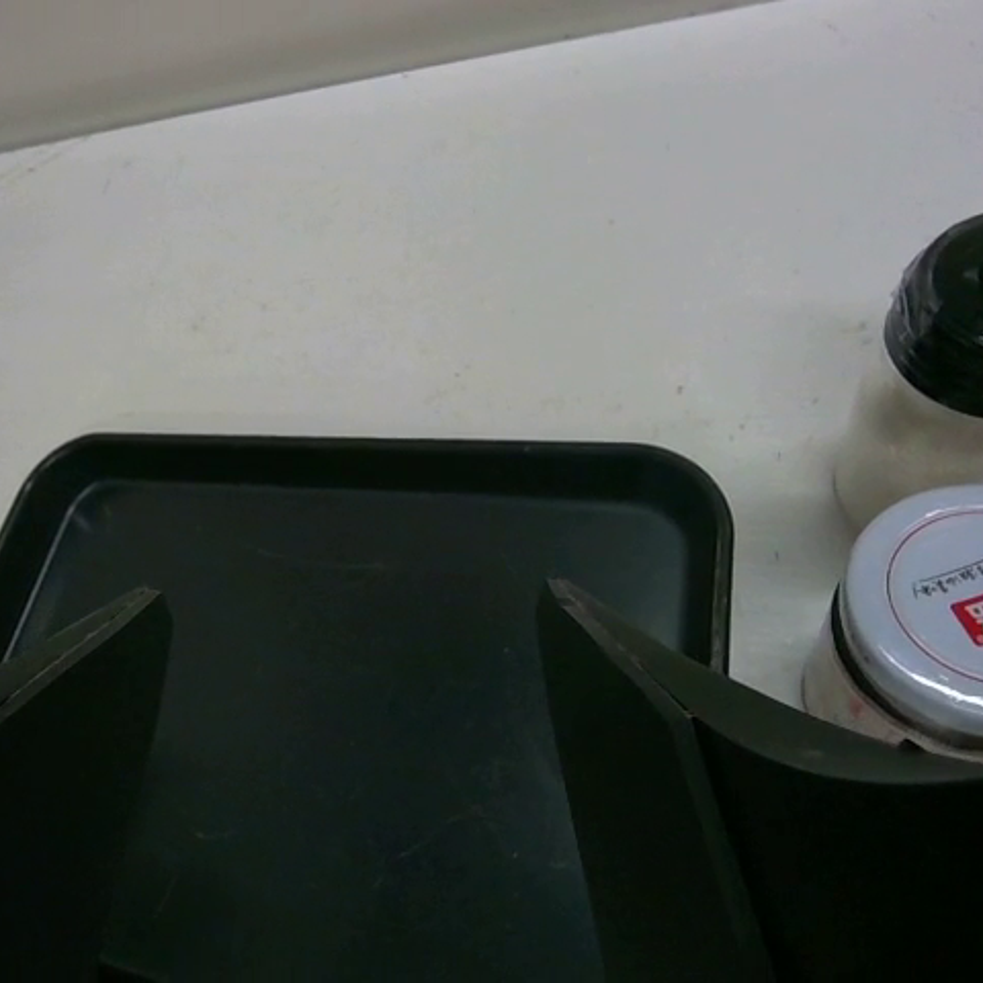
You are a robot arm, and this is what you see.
The Euclidean distance from the gripper fingertips to the flat black tray seen at x=375, y=447 is 8.4 inches.
To be in line with the grey-lidded jar seen at x=949, y=615, the fingertips should slide 5.5 inches right.
The black-knobbed bottle seen at x=959, y=369 lies roughly 7.0 inches from the fingertips.
